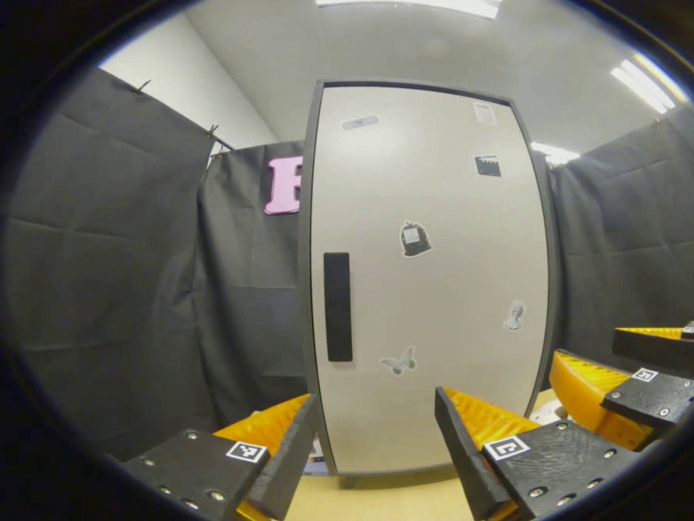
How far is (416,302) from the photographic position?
33.2 cm

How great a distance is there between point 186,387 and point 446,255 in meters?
1.10

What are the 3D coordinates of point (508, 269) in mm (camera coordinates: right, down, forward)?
(252, 16, 332)

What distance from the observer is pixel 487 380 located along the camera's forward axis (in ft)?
1.05

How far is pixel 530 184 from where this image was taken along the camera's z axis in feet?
1.11

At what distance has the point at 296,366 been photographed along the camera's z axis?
924 millimetres

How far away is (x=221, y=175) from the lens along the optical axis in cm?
113.0

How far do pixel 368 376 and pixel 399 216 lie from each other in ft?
0.88

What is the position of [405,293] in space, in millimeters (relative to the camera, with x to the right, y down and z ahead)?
(80, 51, 333)

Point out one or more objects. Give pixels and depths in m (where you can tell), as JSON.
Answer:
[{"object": "dark vertical bar handle", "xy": [337, 305], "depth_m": 0.331}, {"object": "butterfly", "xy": [402, 363], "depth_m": 0.327}, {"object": "light wooden counter", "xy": [377, 501]}, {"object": "clapperboard", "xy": [486, 165], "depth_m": 0.341}, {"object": "cabinet door", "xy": [427, 275], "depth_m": 0.334}]

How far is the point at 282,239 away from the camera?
1.05 meters

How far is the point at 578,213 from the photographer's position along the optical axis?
78.4 cm

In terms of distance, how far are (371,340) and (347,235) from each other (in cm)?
16.8

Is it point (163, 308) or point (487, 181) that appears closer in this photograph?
point (487, 181)

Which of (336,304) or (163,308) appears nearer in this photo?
(336,304)

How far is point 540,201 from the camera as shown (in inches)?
13.22

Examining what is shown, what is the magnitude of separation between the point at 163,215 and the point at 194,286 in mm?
381

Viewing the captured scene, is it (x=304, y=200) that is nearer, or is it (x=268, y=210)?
(x=304, y=200)
